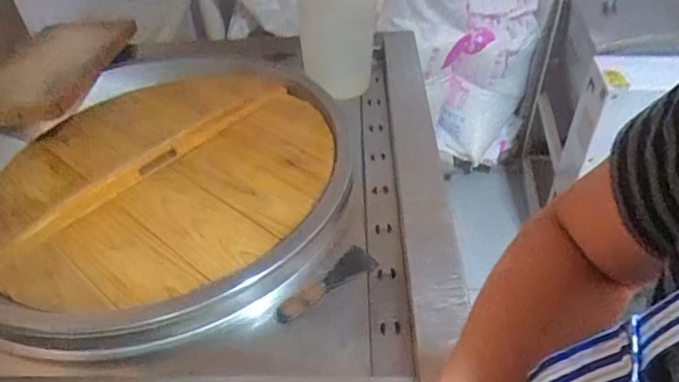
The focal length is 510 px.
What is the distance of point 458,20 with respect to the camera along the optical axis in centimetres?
202.2

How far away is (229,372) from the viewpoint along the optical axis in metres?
0.686

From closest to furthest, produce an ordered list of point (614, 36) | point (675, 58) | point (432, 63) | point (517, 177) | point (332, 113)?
point (332, 113) < point (675, 58) < point (614, 36) < point (432, 63) < point (517, 177)

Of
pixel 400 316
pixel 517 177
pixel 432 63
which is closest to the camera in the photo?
pixel 400 316

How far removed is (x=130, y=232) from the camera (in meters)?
0.865

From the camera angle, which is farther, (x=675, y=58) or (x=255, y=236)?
(x=675, y=58)

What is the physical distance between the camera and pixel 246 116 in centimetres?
111.9

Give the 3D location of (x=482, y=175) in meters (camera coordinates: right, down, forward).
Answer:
(0.609, -0.064, 2.214)

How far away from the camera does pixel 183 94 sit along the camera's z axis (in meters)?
1.117

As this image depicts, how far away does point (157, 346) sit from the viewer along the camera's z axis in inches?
28.44

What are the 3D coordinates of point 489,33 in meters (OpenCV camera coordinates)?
(0.610, -0.640, 2.124)

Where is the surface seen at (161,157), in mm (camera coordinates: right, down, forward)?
(-355, -66, 1021)

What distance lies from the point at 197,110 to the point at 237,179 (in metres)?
0.284

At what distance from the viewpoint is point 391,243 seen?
2.934 feet

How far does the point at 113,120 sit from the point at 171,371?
0.666 meters

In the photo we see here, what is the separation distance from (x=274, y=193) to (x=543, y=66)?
153.2cm

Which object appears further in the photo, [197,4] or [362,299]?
[197,4]

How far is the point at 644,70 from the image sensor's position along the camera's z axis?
1.345m

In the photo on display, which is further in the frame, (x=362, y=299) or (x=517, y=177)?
(x=517, y=177)

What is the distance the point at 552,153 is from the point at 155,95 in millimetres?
1593

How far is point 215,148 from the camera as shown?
104.2 centimetres

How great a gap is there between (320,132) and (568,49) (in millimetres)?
1288

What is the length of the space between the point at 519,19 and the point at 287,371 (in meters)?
1.775
